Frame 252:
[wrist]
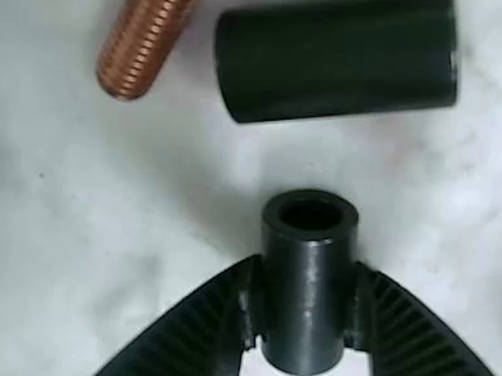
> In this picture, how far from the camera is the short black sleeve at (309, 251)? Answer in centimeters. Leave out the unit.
11.0
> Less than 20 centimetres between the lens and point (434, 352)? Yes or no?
Yes
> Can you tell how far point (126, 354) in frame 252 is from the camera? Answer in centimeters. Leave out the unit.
10.1
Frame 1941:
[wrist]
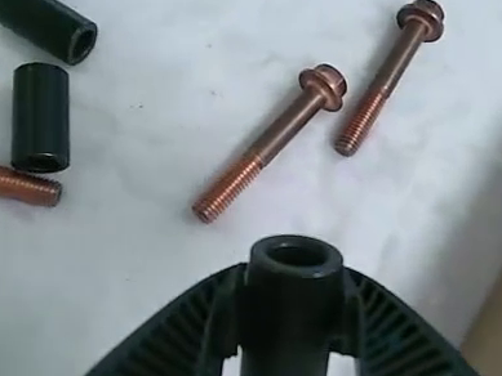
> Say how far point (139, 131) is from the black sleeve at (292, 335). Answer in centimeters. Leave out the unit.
12.5
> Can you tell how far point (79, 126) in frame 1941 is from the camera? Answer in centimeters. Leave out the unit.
21.9
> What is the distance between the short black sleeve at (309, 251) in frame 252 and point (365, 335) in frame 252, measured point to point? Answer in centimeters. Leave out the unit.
1.9
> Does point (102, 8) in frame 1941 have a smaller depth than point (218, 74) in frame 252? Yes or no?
No
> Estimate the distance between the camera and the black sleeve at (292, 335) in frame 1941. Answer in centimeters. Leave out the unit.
11.8
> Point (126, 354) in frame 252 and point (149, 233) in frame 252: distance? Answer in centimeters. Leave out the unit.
3.3
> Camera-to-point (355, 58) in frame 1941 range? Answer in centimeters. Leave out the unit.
24.2
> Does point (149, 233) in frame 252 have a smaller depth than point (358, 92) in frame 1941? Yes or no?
Yes
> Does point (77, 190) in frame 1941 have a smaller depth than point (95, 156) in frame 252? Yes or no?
No
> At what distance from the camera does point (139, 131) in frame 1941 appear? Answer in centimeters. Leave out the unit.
22.2
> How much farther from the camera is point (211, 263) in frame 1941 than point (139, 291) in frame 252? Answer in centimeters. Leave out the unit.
7.1
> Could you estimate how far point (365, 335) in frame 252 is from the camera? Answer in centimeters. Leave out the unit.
10.8
